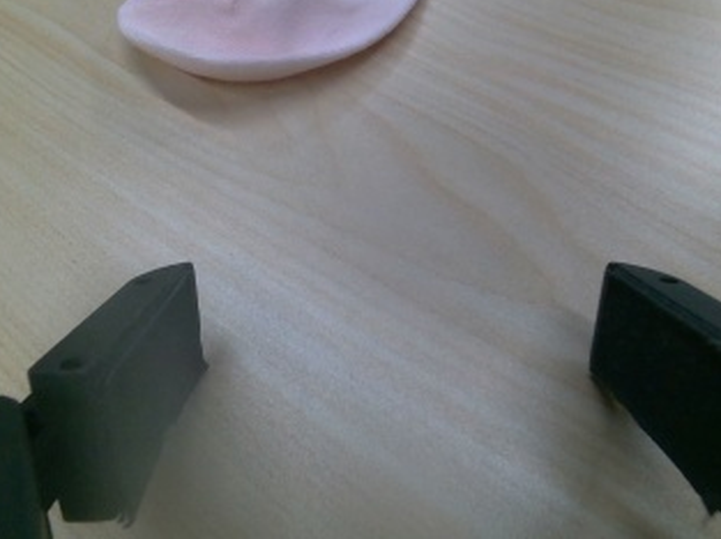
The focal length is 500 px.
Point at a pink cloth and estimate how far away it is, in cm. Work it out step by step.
Pixel: (236, 33)
Edges: (123, 33), (385, 33)
Apparent span = 385 - 123 = 262 px
Actual span ~ 7.8 cm
Depth = focal length * actual span / apparent span = 500 * 7.8 / 262 = 14.9 cm
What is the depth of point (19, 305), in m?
0.109
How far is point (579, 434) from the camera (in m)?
0.095
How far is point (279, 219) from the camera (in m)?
0.119
